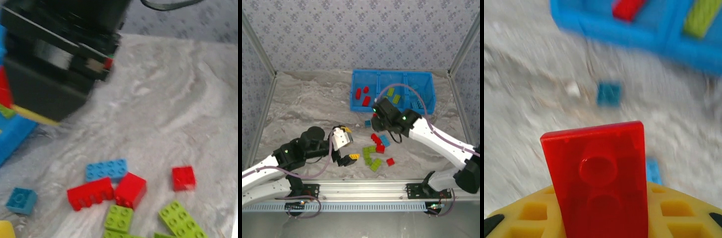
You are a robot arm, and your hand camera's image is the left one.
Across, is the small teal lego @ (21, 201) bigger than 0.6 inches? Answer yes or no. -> Yes
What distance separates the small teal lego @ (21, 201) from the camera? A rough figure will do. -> 14 inches
